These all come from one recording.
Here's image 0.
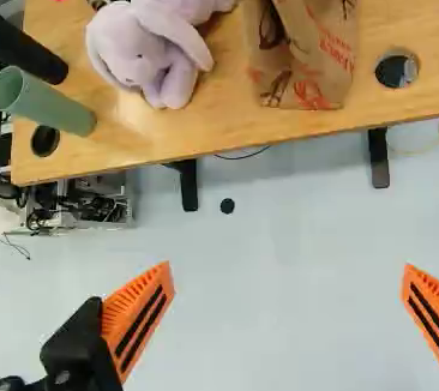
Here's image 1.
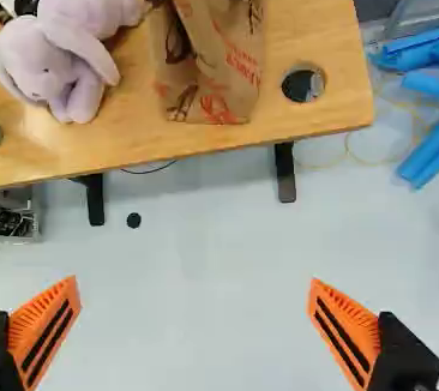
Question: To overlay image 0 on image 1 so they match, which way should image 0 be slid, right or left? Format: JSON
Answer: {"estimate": "left"}

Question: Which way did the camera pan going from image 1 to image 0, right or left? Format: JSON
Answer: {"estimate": "left"}

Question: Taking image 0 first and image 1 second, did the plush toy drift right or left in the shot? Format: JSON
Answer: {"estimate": "left"}

